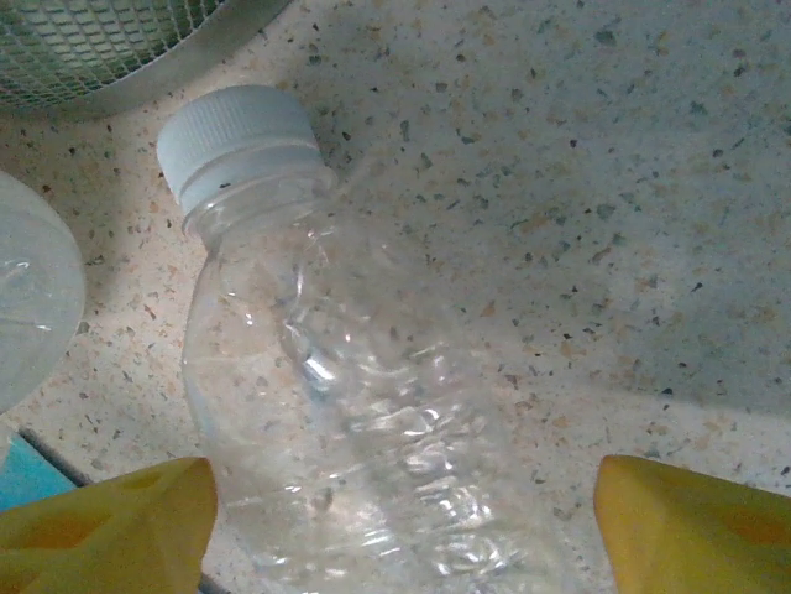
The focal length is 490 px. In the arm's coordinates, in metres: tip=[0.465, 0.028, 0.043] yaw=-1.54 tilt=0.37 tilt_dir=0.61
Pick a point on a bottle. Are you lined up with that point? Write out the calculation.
Bottle: pixel (368, 477)
Going straight down, the gripper lands at: (427, 426)
Gap right in the image ≈ -0.015 m
Gap up in the image ≈ -0.015 m
Image right, in the arm's axes = (cos(yaw), sin(yaw)) = (cos(-1.54), sin(-1.54)) = (0.031, -1.000)
Image up, in the arm's axes = (-sin(yaw), cos(yaw)) = (1.000, 0.031)
Move = gap right × image right + gap up × image up = -0.015 × (0.031, -1.000) + (-0.015) × (1.000, 0.031) = (-0.015, 0.015) m
New position = tip + move = (0.465, 0.028) + (-0.015, 0.015) = (0.450, 0.043) m
Length of the move = √((-0.015)² + 0.015²) = 0.021 m
Lined up (within 0.02 m)? 0.021 ≥ 0.02, so no
